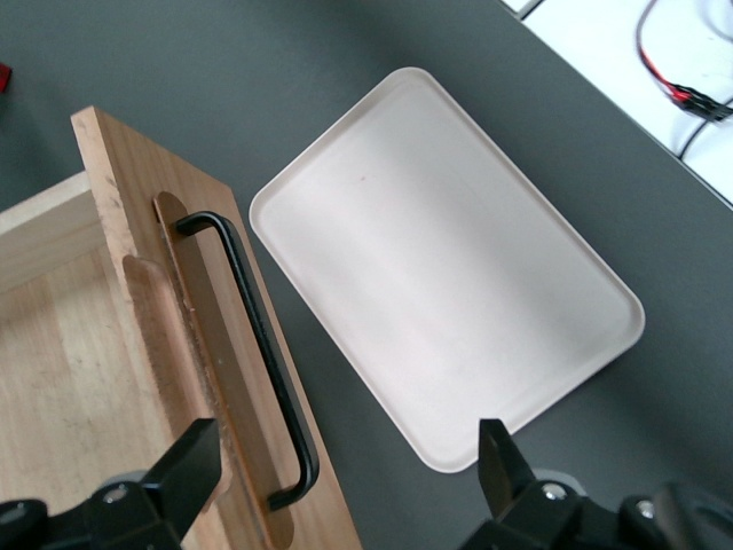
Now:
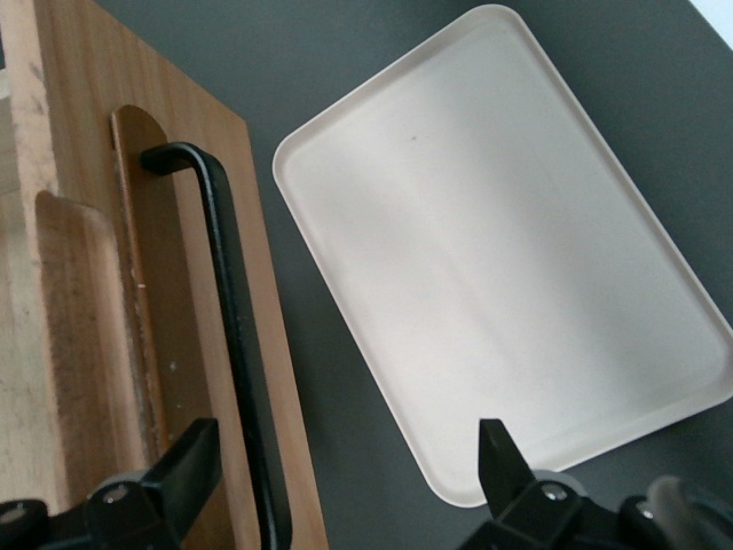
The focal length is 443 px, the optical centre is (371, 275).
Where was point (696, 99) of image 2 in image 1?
[571, 119]
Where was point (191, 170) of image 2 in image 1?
[212, 228]
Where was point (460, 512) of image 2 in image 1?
[450, 476]
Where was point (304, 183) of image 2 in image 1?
[278, 229]
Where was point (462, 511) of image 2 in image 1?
[451, 475]
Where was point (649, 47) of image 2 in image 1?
[530, 85]
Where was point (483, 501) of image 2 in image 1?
[468, 464]
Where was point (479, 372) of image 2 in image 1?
[446, 358]
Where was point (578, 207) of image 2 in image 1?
[500, 213]
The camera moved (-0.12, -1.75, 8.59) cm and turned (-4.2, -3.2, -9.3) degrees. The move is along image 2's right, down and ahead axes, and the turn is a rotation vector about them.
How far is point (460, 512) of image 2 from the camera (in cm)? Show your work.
Match in image 1: (450, 476)
Lens distortion: small
With the camera's turn undone = (450, 476) rotated by (4.2, 3.2, 9.3) degrees = (442, 452)
Shift in y = 452 - 512 = -60 px
Pixels from centre = 452 - 275 = 177 px
Depth = (focal length · move down - pixels from centre · move ahead) / shift = (443 · (-1.75) - 177 · 8.59) / (-60) = (-775.25 - 1520.43) / (-60) = -2295.68 / (-60) = 38.3 cm
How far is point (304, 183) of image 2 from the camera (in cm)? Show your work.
Match in image 1: (278, 229)
Lens distortion: small
With the camera's turn undone = (278, 229) rotated by (4.2, 3.2, 9.3) degrees = (314, 184)
Shift in x = 314 - 304 = 10 px
Pixels from centre = 314 - 371 = -57 px
Depth = (focal length · move right - pixels from centre · move ahead) / shift = (443 · (-0.12) - (-57) · 8.59) / 10 = (-53.16 - (-489.63)) / 10 = 436.47 / 10 = 43.6 cm
